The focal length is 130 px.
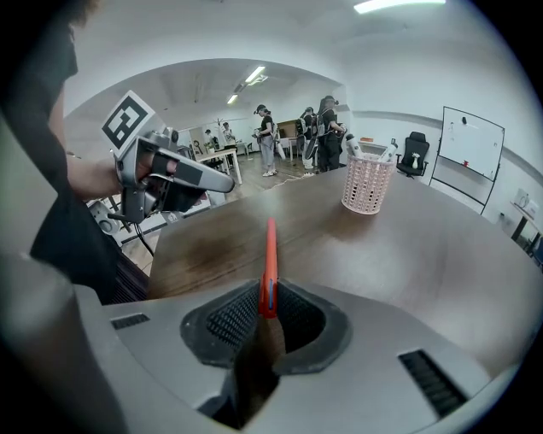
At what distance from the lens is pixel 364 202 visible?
8.03 inches

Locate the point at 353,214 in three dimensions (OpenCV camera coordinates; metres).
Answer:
(0.155, -0.004, 0.219)

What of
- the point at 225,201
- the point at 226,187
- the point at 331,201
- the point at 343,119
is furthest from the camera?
the point at 343,119

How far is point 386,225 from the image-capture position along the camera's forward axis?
0.18 meters

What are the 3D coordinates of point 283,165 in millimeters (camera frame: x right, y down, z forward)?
(345, -1537, 3663)

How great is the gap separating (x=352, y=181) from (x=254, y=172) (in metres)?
3.39

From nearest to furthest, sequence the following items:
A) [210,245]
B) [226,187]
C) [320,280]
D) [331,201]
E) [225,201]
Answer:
[320,280] < [226,187] < [210,245] < [331,201] < [225,201]

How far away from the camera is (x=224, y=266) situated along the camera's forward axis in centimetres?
16.0

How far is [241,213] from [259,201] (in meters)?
0.06

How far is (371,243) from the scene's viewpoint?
0.16m

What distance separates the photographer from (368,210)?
0.21m

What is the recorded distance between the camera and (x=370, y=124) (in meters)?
2.14

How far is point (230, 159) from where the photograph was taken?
4.34 m

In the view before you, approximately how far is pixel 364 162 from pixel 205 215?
326 mm

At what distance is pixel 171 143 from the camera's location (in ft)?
0.48

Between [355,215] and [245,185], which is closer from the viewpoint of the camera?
[355,215]

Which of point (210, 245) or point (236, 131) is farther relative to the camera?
point (236, 131)

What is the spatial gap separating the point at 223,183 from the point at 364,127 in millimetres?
3737

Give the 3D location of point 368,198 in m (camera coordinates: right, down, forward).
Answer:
(0.172, -0.032, 0.196)

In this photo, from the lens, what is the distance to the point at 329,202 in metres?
0.26

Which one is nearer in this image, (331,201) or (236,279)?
(236,279)

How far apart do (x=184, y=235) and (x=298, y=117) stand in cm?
503.4

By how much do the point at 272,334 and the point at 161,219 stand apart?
2069 millimetres
